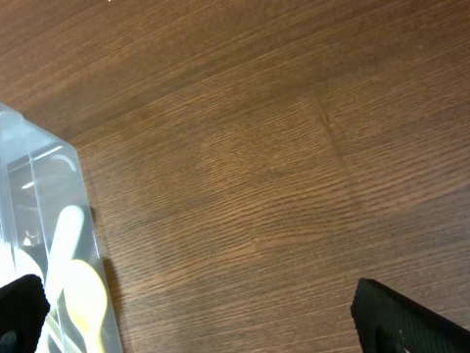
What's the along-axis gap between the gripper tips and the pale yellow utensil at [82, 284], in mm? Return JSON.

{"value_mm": 109}

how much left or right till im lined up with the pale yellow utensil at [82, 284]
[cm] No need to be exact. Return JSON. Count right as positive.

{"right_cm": -9}

